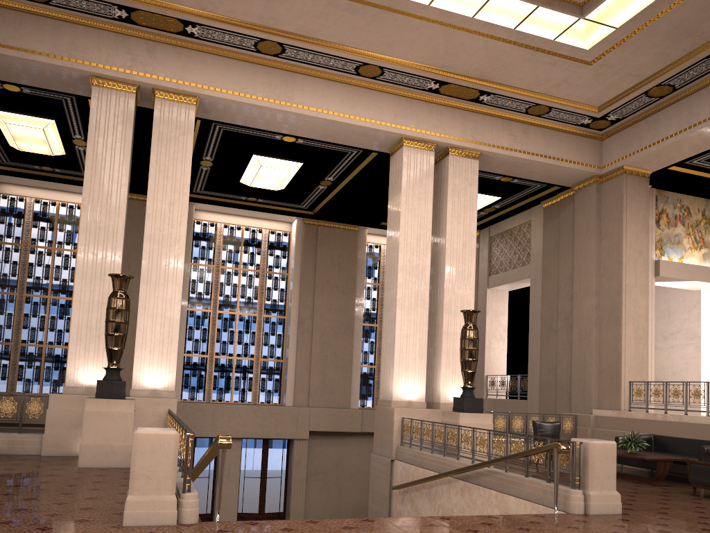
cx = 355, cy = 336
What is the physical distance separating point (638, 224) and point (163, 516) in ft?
38.8

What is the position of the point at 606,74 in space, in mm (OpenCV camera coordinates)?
(4673, -4868, 11358)

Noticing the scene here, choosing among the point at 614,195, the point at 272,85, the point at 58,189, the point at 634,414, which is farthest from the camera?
the point at 58,189

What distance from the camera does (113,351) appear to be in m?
8.94

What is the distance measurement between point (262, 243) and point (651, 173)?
35.2 feet

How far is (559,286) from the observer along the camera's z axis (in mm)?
14939

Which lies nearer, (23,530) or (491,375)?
(23,530)

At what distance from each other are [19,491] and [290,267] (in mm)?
12841

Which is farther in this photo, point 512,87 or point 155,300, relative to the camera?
point 512,87

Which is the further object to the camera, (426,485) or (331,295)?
(331,295)

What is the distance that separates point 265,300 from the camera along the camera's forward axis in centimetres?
1860

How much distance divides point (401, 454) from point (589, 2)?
26.4ft

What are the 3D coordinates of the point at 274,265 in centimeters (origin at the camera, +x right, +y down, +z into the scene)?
(-246, -219, 1878)

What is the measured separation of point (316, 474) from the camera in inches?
725

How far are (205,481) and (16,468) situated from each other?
945cm

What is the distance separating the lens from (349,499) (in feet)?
61.3

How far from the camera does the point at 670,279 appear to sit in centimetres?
1447

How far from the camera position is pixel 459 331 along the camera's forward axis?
1242 cm

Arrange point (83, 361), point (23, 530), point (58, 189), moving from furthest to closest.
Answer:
1. point (58, 189)
2. point (83, 361)
3. point (23, 530)

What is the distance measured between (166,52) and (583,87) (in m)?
7.81

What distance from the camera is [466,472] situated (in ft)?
28.5

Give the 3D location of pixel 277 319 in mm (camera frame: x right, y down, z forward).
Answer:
(-2365, -523, 18688)

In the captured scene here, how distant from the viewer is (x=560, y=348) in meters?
14.7
